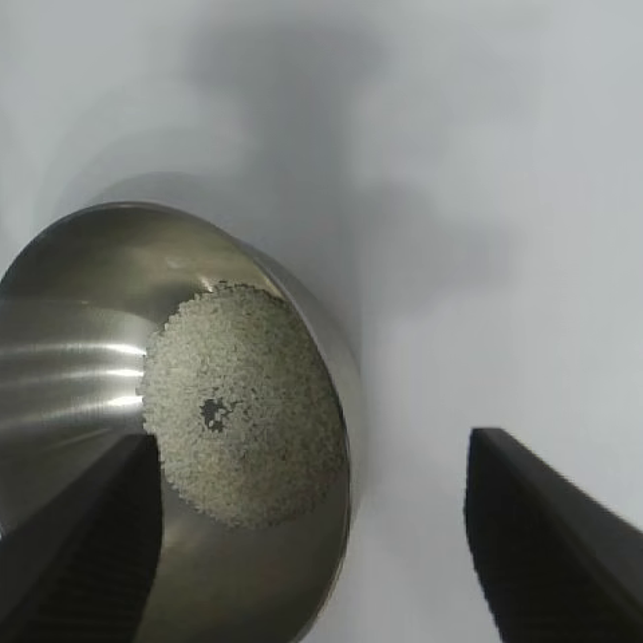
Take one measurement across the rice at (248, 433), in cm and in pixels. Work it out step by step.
Real span ≈ 12.1 cm
Opposite edges: (195, 297), (283, 520)
Span in pixels = √((283 − 195)² + (520 − 297)²) = 240 px
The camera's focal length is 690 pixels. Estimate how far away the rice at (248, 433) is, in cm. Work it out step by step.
Depth = focal length × real span ÷ span in pixels = 690 × 12.1 ÷ 240 = 34.8 cm
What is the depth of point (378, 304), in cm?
32.4
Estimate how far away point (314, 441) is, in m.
0.333
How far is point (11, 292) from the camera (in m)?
0.307
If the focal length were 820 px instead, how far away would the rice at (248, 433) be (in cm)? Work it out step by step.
Depth = focal length × real span ÷ span in pixels = 820 × 12.1 ÷ 240 = 41.3 cm
